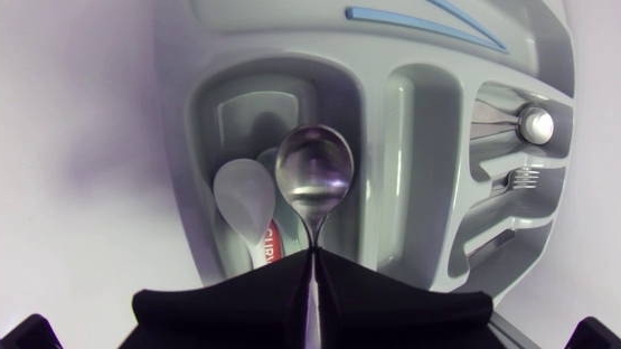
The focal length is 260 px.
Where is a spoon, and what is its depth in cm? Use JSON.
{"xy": [243, 185], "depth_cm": 10.0}
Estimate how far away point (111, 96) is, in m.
0.079
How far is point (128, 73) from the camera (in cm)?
7.9
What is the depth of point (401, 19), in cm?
11.4
